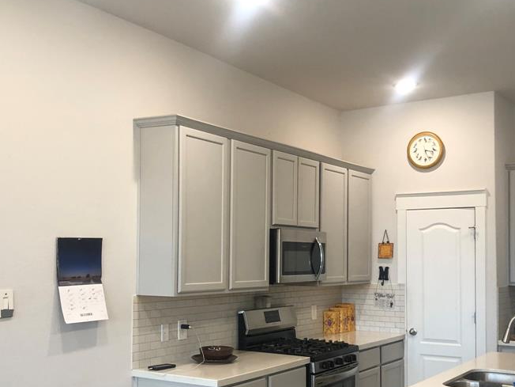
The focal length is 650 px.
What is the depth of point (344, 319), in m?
6.202
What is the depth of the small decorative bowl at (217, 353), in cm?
433.5
